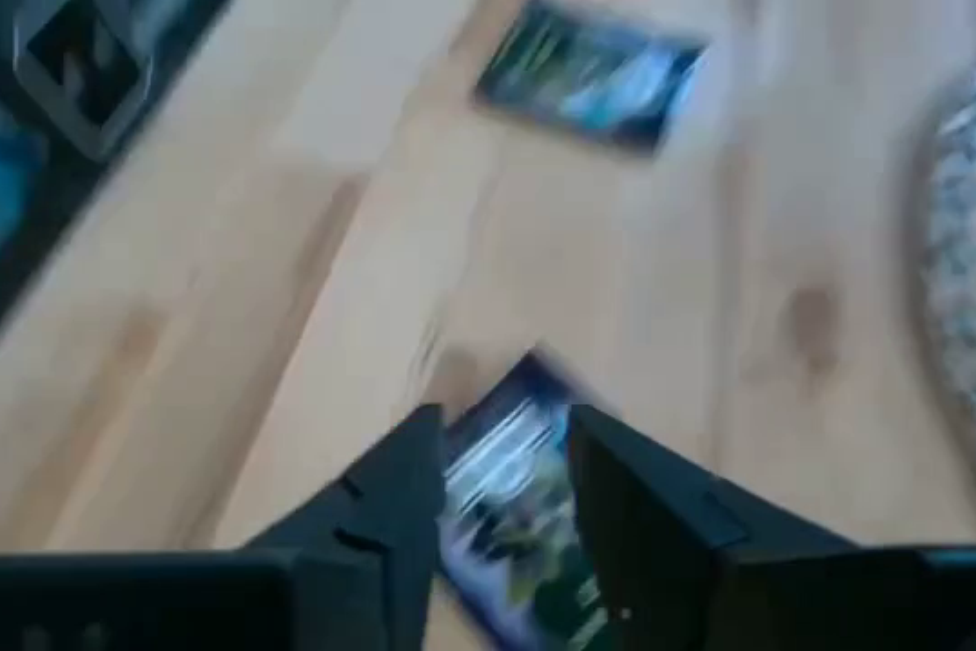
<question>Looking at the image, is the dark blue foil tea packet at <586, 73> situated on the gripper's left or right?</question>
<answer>Right, no doubt.</answer>
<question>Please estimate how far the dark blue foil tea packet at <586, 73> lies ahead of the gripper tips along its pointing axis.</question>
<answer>The dark blue foil tea packet at <586, 73> is 15.2 centimeters ahead.</answer>
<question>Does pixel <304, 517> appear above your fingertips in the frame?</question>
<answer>No.</answer>
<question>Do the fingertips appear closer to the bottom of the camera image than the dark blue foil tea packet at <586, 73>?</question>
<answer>Yes.</answer>
